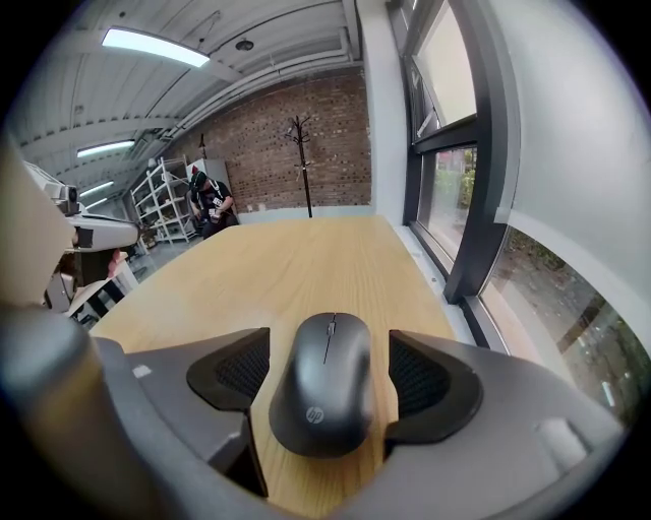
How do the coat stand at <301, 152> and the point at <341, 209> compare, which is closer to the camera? the coat stand at <301, 152>
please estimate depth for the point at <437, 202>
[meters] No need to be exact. 1.0 m
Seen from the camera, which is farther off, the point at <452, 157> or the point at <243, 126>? the point at <243, 126>
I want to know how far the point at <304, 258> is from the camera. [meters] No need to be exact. 0.3 m
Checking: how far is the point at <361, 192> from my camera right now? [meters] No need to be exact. 2.3 m
